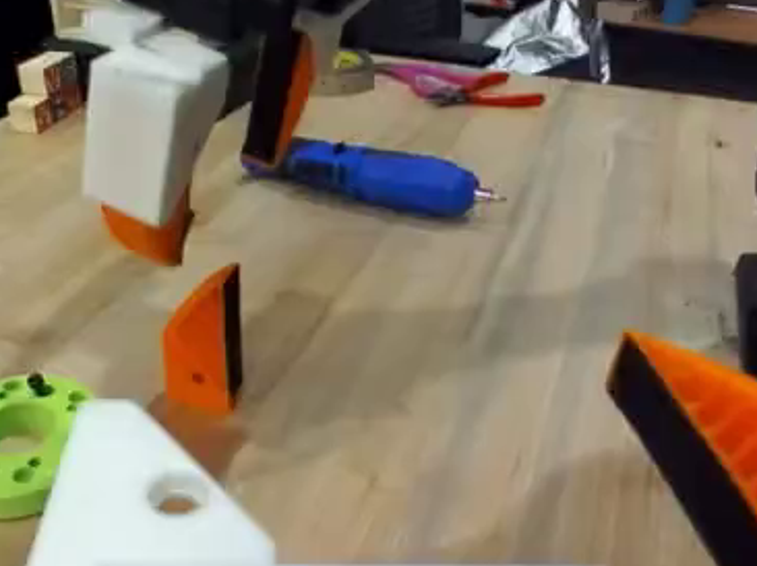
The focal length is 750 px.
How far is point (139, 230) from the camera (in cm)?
29.8
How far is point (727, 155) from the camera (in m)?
0.72
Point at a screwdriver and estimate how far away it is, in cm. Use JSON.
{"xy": [414, 184], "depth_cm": 58.8}
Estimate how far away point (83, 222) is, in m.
0.61
